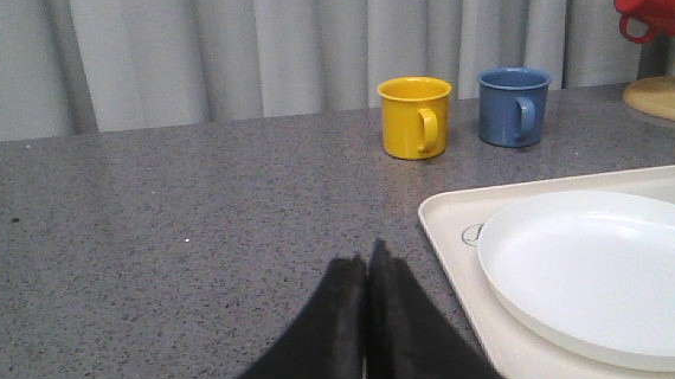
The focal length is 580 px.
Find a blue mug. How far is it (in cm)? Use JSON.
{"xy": [513, 92], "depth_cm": 58.1}
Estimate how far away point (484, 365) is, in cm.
7.6
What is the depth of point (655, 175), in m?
0.52
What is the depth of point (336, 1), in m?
0.71
